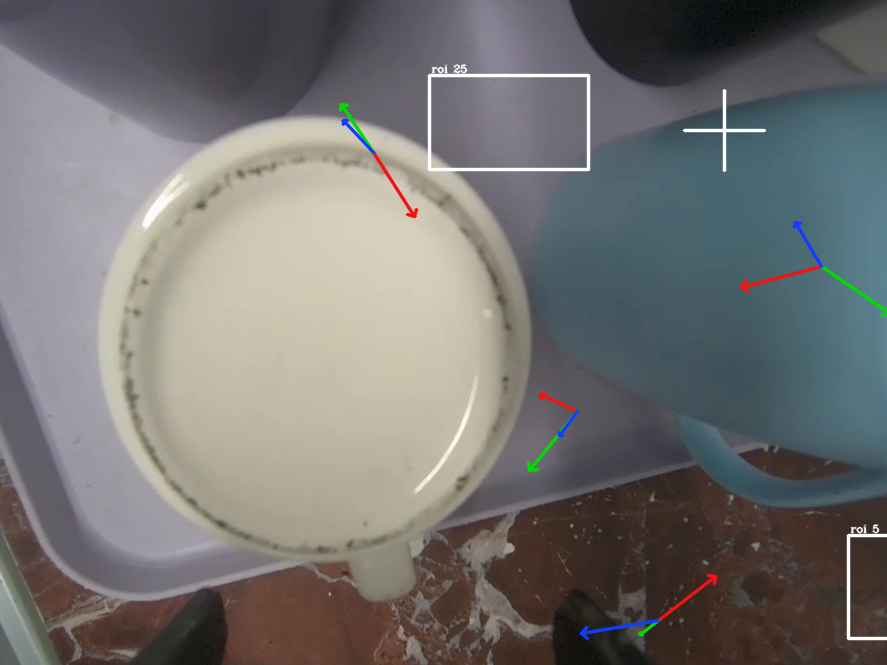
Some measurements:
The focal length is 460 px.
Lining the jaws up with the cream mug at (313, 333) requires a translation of 12 millimeters to the left and 52 millimeters up.
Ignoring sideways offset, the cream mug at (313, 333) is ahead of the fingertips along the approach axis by 15 millimeters.
